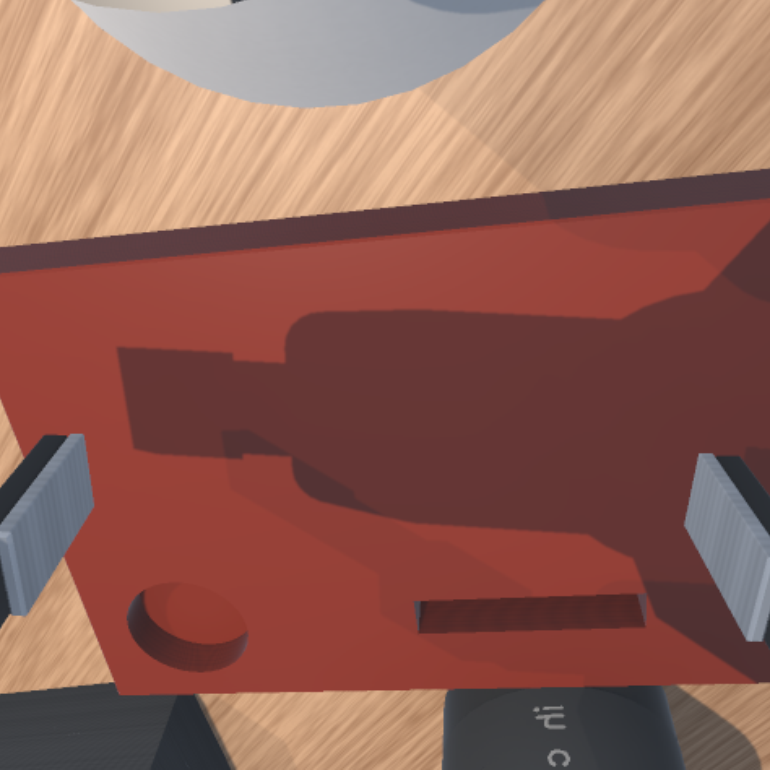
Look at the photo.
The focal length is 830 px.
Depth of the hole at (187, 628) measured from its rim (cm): 0.8 cm
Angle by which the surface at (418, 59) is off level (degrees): 60 deg
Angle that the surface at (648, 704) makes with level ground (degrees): 89 deg
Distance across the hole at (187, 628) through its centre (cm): 2.7 cm
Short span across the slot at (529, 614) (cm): 0.9 cm
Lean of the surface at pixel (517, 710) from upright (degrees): 0 deg
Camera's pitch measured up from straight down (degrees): 30 deg
